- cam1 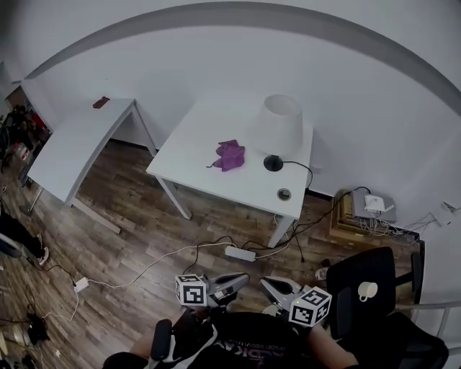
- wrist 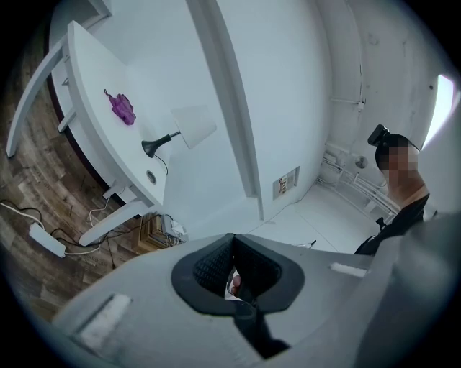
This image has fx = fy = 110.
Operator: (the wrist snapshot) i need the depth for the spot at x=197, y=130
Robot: Around 0.45 metres.
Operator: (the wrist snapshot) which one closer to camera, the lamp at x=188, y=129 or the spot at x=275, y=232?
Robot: It looks like the lamp at x=188, y=129 is nearer.
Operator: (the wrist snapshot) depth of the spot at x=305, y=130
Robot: Somewhere near 1.16 metres.
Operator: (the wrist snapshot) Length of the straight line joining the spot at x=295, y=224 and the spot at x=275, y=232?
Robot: Around 0.41 metres, point to point.
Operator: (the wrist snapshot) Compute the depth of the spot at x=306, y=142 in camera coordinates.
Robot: The depth is 1.28 metres.
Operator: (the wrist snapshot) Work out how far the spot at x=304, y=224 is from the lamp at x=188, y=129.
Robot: About 2.19 metres apart.
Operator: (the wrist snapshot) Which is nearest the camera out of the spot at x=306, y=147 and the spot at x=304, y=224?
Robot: It looks like the spot at x=306, y=147 is nearer.
